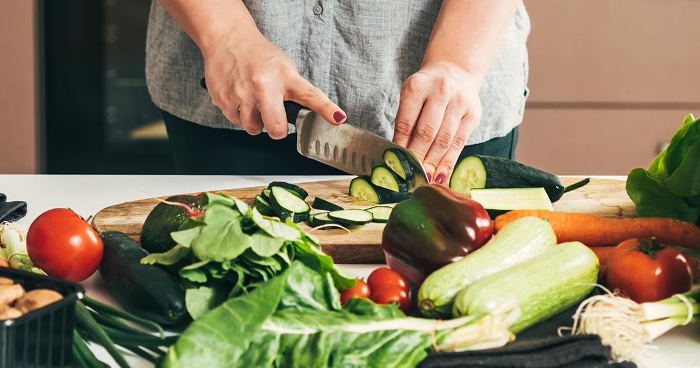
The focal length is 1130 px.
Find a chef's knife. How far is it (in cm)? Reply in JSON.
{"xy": [343, 143], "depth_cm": 138.6}
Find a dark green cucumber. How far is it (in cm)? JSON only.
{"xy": [505, 176], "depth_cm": 135.1}
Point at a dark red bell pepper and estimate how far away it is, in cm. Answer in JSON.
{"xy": [433, 231], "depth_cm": 102.7}
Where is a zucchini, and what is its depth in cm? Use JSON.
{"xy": [535, 285], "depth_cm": 95.3}
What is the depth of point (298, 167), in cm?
152.6
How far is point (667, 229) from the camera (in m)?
1.150
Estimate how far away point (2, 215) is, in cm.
121.1
